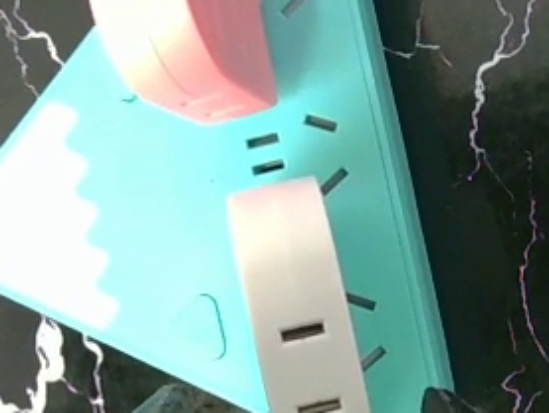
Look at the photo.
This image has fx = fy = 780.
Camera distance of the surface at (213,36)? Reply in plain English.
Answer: The estimated depth of the surface at (213,36) from the camera is 13.9 cm.
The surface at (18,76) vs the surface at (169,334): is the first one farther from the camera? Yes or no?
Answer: Yes.
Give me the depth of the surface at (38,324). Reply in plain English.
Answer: From the viewpoint of this photo, the surface at (38,324) is 26.0 cm away.
